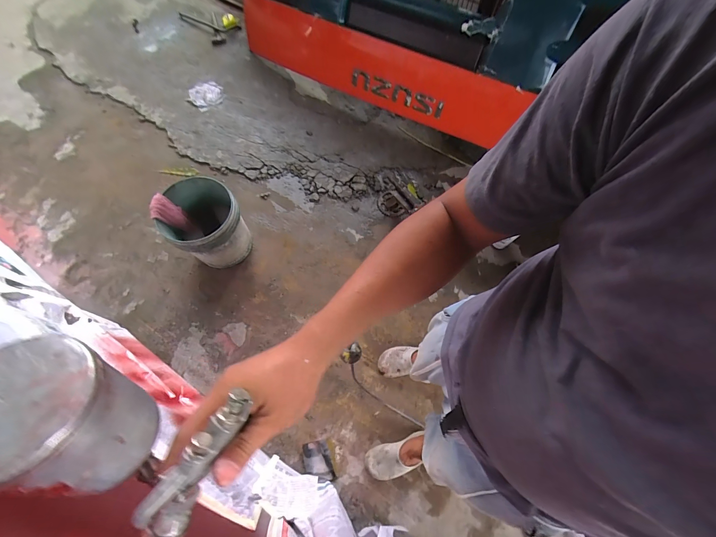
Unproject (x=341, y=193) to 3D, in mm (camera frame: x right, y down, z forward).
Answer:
(-91, -409, 1655)

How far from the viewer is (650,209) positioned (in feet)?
0.590

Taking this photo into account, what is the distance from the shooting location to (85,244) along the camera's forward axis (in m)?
1.544

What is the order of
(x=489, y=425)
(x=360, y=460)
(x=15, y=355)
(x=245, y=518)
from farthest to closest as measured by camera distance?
(x=360, y=460)
(x=245, y=518)
(x=489, y=425)
(x=15, y=355)

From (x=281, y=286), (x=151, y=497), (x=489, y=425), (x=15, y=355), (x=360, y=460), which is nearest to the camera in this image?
(x=15, y=355)

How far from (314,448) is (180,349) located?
2.336 ft

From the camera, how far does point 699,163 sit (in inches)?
6.17

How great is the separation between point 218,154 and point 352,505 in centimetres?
183.7

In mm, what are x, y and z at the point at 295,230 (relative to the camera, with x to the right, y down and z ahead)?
(-326, -197, 1578)

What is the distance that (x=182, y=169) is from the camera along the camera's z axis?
67.73 inches

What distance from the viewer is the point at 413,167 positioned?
5.785 ft

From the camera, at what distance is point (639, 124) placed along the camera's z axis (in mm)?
173

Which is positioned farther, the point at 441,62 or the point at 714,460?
the point at 441,62

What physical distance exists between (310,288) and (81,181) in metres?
1.454

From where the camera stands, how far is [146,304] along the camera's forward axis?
4.644ft

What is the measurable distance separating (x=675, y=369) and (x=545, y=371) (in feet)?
0.295

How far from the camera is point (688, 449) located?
0.649 ft

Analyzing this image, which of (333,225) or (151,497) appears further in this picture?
(333,225)

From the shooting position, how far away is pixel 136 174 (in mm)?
1724

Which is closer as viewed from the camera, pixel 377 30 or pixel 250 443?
pixel 250 443

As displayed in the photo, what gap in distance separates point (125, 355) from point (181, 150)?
127.3 centimetres

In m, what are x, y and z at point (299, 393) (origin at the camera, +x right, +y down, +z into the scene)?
(-0.050, 0.106, 0.257)

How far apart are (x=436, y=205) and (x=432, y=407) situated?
1.156 m
